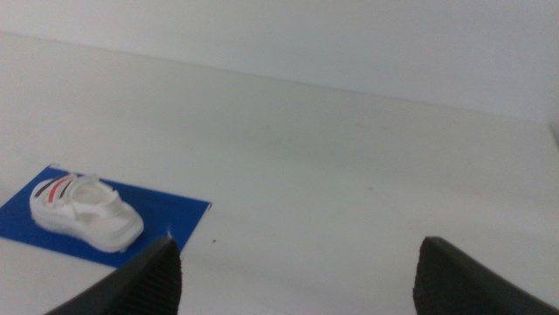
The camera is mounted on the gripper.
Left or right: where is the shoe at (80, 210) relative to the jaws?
Easy: left.

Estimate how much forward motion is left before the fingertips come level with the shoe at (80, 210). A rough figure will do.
It's 8 inches.

